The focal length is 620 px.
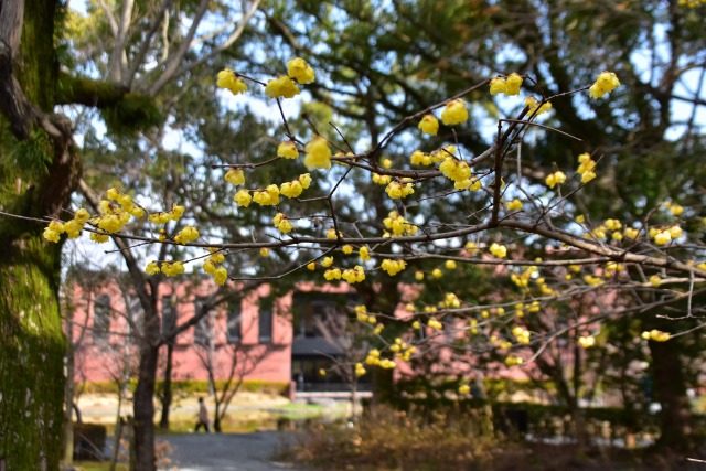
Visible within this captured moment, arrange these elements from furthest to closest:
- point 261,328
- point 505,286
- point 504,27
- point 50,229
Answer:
1. point 261,328
2. point 505,286
3. point 504,27
4. point 50,229

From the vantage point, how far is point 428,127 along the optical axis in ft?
6.84

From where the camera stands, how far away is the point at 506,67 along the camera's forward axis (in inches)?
403

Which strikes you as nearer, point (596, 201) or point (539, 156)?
point (596, 201)

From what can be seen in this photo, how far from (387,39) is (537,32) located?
2.49 metres

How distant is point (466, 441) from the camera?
11.1m

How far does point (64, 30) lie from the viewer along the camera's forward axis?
6.19 meters

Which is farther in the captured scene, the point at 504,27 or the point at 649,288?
the point at 504,27

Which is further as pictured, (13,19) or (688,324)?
(688,324)

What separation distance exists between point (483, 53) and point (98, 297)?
8916 mm

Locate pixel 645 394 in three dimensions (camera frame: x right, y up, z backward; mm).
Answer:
(5882, -3190, -12398)

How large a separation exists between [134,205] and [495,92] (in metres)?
1.66

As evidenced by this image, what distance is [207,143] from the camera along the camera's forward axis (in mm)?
9727

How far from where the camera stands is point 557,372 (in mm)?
12320

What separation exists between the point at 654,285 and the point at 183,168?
6.65m

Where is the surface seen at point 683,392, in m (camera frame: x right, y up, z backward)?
(5.96, -2.82, -11.13)

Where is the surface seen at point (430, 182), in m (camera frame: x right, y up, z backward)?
(1.40, 0.95, -11.09)

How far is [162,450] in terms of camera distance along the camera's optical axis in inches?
351

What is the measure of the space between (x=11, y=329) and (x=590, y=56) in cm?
763

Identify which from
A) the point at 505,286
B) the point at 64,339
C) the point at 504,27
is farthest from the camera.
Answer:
the point at 505,286

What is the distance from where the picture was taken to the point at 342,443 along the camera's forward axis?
12.1 metres

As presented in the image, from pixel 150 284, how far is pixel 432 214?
534 centimetres

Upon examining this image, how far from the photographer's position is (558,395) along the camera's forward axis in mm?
13578
